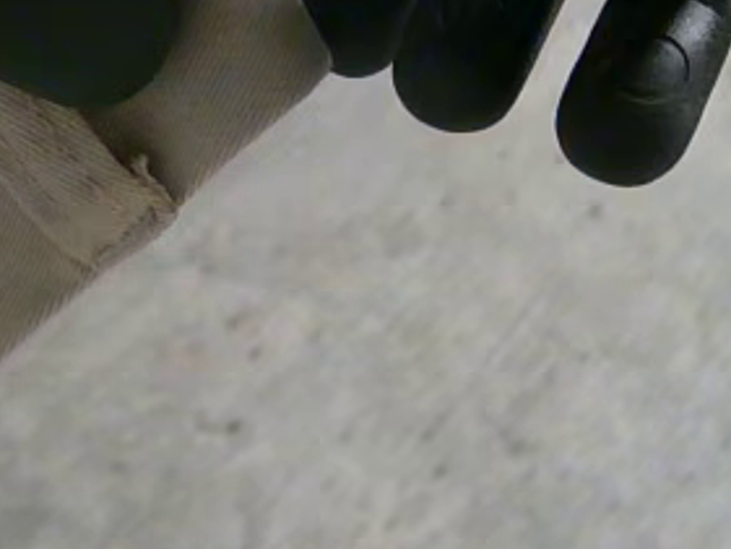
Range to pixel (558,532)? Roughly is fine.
0.57m
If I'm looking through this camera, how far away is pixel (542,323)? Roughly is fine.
0.61m
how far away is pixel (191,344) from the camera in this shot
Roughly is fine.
0.57m
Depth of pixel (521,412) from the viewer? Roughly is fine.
0.59m
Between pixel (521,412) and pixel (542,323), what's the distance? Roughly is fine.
0.06m
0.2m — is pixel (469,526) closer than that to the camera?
no
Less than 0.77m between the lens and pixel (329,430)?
yes
